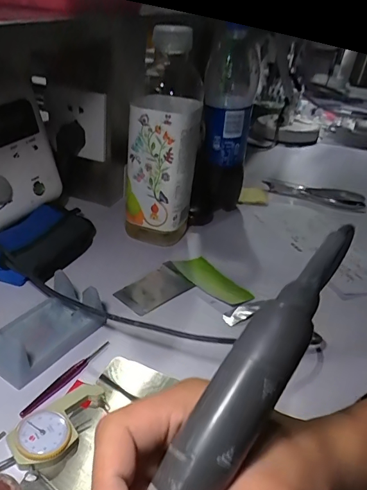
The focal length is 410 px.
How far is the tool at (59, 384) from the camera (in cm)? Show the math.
Edges: (19, 415), (109, 343)
Real size across the view ≈ 9.3 cm
Apparent size = sqrt((109 - 19)^2 + (415 - 343)^2) = 115 px
Depth = focal length * real size / apparent size = 410 * 9.3 / 115 = 33.2 cm
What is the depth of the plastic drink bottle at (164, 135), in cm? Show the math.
Edges: (174, 24), (154, 245)
Real size across the view ≈ 26.5 cm
Apparent size = sqrt((174 - 154)^2 + (245 - 24)^2) = 222 px
Depth = focal length * real size / apparent size = 410 * 26.5 / 222 = 48.9 cm
